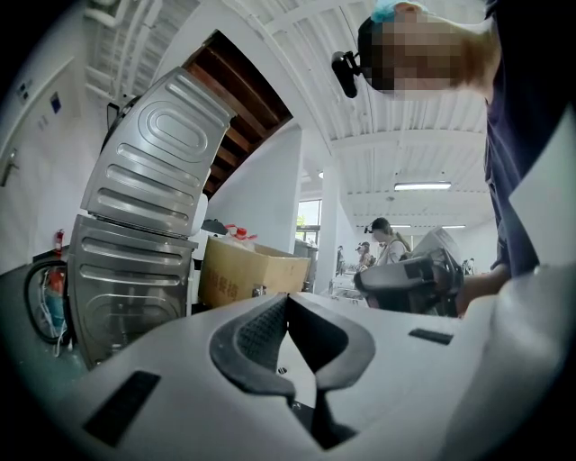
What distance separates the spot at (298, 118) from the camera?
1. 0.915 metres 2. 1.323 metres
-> 2
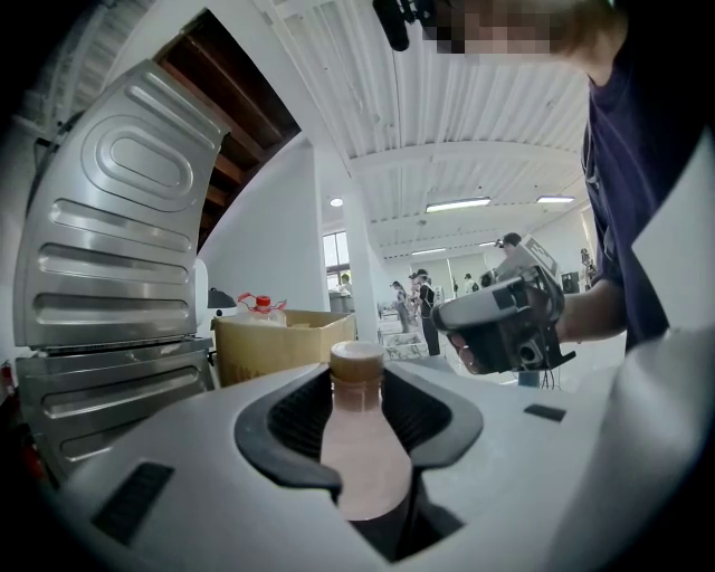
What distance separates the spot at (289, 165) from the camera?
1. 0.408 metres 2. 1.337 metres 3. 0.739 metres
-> 2
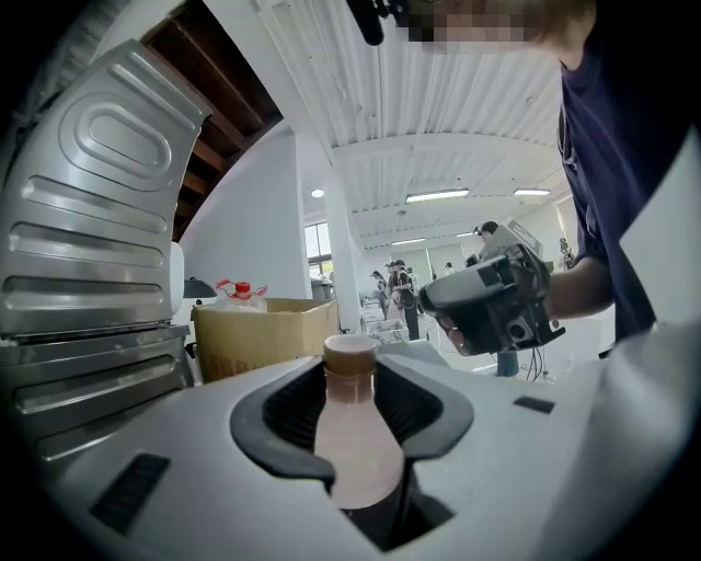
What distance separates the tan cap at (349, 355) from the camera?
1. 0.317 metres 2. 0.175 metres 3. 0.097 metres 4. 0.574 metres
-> 3
